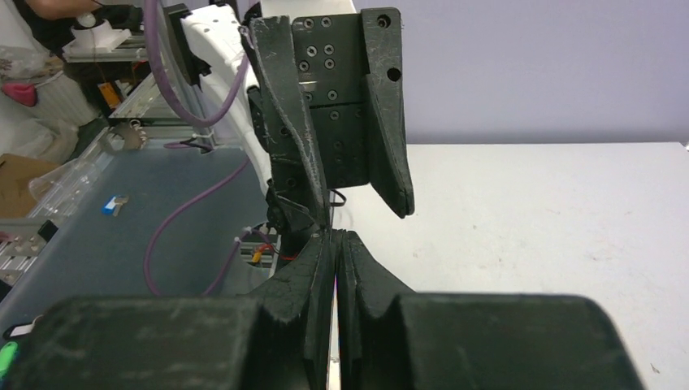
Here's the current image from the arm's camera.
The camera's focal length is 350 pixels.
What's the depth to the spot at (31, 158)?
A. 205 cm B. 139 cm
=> A
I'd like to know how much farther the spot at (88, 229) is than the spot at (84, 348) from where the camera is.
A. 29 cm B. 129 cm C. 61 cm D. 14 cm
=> C
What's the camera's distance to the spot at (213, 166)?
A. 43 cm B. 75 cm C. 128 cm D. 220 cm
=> B
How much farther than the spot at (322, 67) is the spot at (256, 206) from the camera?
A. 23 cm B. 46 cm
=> B
